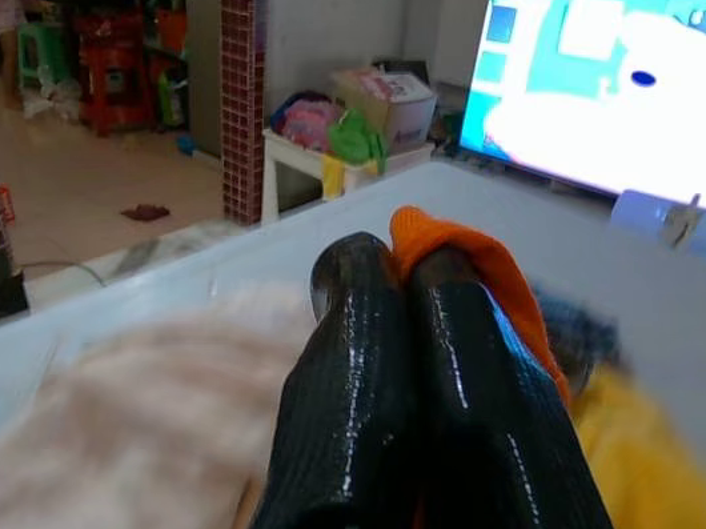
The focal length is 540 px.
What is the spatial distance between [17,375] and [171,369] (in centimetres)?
19.4

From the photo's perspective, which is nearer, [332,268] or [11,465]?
[332,268]

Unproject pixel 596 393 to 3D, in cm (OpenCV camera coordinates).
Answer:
(14.3, 7.6, 31.7)

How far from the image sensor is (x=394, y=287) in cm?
8.1

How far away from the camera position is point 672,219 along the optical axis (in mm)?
1287

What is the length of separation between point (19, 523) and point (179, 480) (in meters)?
0.066

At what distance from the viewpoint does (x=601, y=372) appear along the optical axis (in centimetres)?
33.7

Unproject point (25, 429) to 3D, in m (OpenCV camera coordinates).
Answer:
(-0.143, 0.072, 0.237)

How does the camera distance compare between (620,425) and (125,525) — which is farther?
(620,425)

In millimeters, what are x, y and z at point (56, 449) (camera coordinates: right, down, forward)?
(-127, 79, 233)

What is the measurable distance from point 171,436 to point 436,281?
7.18 inches

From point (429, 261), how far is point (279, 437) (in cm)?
3.6

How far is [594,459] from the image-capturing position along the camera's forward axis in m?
0.251

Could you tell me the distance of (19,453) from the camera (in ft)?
0.770

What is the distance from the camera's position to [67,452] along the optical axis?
0.761 ft

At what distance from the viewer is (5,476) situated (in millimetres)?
232

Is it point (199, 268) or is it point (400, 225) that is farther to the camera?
point (199, 268)

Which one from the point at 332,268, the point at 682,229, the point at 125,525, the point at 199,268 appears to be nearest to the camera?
the point at 332,268

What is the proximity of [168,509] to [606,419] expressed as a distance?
22.4 centimetres

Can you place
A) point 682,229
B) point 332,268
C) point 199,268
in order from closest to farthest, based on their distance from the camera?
point 332,268 < point 199,268 < point 682,229

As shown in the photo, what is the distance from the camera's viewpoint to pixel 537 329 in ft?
0.297

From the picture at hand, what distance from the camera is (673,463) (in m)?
0.246

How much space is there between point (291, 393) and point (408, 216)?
4.5cm
